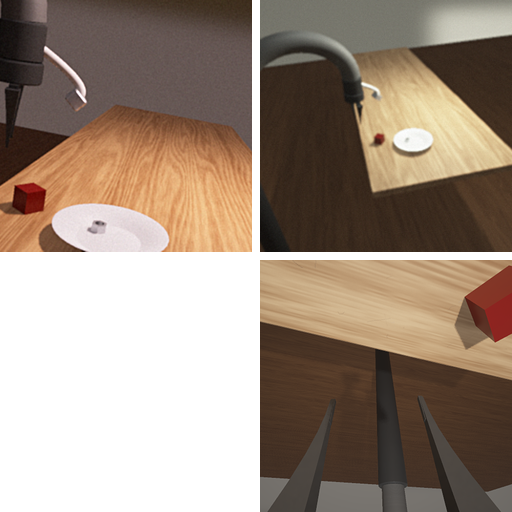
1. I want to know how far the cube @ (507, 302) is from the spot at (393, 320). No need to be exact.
Roughly 8 cm.
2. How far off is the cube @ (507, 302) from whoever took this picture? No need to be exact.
Estimated at 11 cm.
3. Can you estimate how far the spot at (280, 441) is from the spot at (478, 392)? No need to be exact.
Somewhere around 268 cm.
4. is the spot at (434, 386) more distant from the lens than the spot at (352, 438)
Nope.
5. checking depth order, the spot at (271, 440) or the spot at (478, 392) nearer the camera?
The spot at (478, 392) is closer to the camera.
